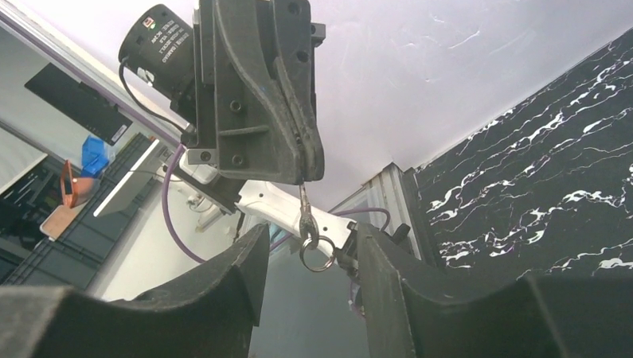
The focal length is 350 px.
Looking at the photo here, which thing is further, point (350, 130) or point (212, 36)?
point (350, 130)

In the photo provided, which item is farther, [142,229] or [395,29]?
[142,229]

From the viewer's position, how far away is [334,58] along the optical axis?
2.207ft

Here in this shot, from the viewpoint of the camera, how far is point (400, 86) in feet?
2.308

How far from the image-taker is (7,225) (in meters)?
2.169

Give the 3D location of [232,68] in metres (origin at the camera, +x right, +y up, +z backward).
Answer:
(-0.046, 0.059, -0.187)

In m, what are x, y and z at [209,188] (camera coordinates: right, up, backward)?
(-0.179, -0.015, -0.574)

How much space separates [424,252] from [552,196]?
0.208 metres

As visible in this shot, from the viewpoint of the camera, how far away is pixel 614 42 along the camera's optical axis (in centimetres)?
57.1

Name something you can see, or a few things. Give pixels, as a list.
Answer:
- split ring (317,254)
- small silvery key (304,218)

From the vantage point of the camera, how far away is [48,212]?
7.781 feet

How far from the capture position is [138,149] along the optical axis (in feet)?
8.896

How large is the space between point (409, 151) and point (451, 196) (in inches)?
7.60

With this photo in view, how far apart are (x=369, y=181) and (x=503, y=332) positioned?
2.691ft

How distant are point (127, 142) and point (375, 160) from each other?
2.469 metres

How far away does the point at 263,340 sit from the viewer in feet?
2.508

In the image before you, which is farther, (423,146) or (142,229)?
(142,229)

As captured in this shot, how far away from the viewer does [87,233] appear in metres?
2.129
